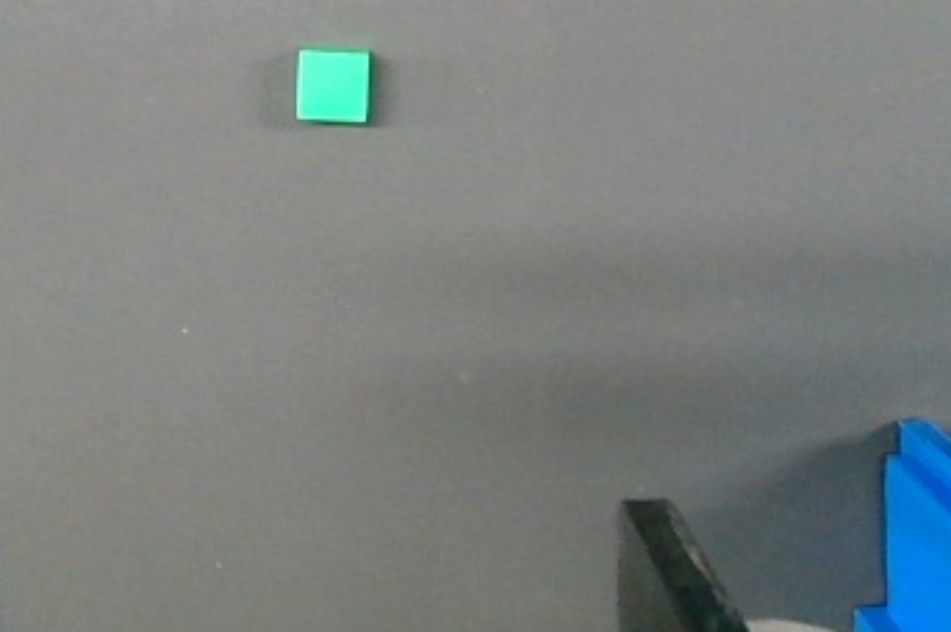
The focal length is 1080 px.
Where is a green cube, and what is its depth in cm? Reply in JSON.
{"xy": [328, 73], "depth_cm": 55.6}
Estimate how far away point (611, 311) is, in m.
0.59
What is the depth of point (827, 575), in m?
0.62
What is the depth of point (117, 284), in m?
0.60
